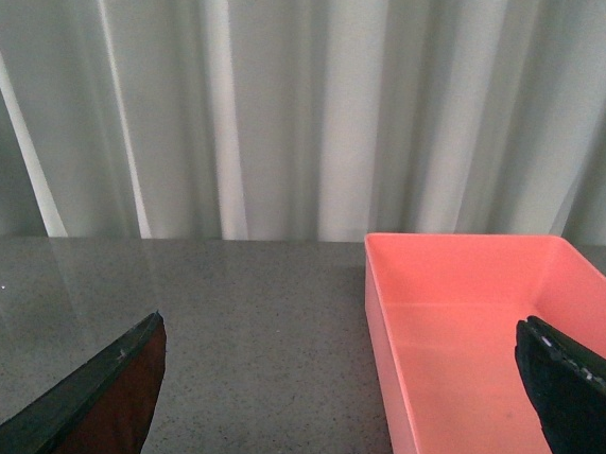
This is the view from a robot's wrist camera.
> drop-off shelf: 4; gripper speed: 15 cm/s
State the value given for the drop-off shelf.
The drop-off shelf is given as 4.
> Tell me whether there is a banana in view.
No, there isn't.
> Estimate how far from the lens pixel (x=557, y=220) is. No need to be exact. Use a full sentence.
Looking through the camera, pixel (x=557, y=220) is about 67 centimetres away.
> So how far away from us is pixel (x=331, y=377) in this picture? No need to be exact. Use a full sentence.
From the viewpoint of this photo, pixel (x=331, y=377) is 46 centimetres away.
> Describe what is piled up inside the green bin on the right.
The bin on the right is pinkish-orange rather than green, and nothing can be seen piled up inside it.
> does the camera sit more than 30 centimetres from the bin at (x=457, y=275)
yes
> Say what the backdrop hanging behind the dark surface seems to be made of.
It seems to be made of fabric, hanging in folds like a curtain.
